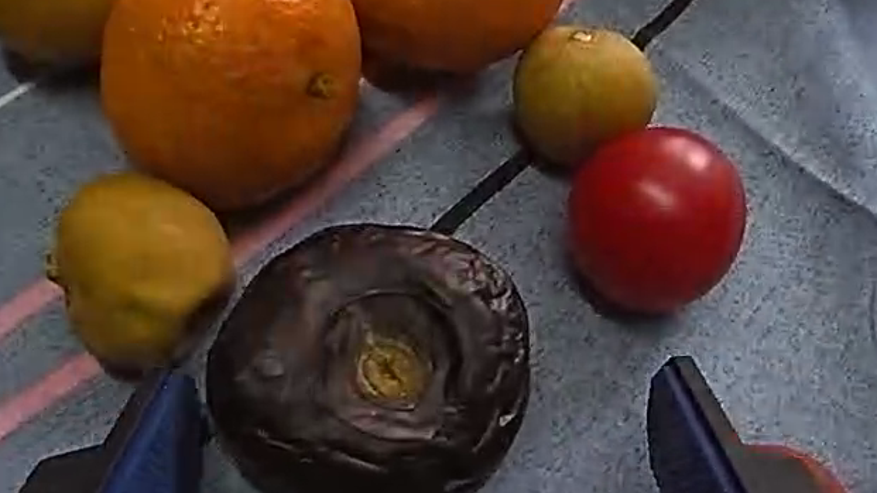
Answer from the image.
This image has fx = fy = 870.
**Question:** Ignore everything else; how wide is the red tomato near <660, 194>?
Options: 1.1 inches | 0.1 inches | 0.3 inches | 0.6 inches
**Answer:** 1.1 inches

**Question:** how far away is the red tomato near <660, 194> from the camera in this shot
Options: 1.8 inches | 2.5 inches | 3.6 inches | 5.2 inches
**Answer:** 5.2 inches

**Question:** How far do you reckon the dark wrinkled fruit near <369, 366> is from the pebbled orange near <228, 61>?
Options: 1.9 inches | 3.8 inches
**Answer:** 1.9 inches

